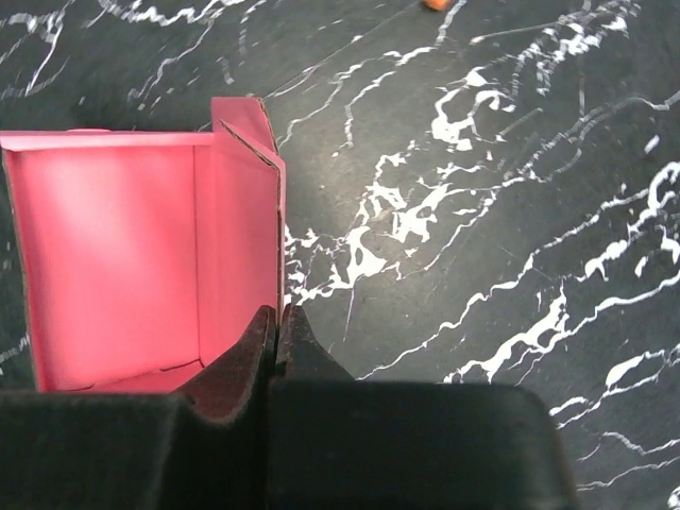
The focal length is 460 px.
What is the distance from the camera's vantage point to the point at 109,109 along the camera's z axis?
0.733ft

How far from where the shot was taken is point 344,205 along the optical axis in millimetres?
249

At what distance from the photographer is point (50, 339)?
0.625 ft

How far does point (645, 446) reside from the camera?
30.1cm

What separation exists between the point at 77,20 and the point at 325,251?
0.553 feet

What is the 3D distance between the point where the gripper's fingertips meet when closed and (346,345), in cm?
12.1

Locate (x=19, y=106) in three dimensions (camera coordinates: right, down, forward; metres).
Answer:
(-0.160, -0.074, 0.217)

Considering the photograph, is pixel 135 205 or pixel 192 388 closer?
pixel 192 388

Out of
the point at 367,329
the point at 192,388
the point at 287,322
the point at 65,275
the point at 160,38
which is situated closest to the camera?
the point at 192,388

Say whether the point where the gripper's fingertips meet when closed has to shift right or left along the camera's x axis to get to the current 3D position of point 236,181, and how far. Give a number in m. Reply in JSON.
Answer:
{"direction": "left", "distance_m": 0.021}

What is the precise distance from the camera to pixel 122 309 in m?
0.207

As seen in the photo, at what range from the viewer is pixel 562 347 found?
281 mm

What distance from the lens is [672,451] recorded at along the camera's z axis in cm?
30.4

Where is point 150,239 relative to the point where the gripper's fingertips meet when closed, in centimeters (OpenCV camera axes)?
(-6.9, -2.6, 6.0)

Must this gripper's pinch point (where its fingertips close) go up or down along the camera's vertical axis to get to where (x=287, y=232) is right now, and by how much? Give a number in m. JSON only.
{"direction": "up", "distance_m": 0.031}

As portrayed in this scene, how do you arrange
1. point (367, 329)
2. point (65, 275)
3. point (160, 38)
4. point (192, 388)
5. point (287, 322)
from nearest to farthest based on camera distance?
point (192, 388) → point (287, 322) → point (65, 275) → point (160, 38) → point (367, 329)

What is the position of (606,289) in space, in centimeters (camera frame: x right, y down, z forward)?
(15.4, 2.0, 27.9)

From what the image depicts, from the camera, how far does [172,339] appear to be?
22.6 centimetres

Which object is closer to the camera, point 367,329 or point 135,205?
point 135,205

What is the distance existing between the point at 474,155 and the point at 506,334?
10.4 cm

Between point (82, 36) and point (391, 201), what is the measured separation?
176 millimetres

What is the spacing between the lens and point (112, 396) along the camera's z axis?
0.104ft

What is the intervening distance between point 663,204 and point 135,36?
0.986 feet

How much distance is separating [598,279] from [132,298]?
0.256 meters

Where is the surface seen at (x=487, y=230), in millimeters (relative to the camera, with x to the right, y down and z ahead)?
(81, -14, 263)

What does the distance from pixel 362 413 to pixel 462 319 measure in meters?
0.248

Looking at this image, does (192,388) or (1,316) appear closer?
(192,388)
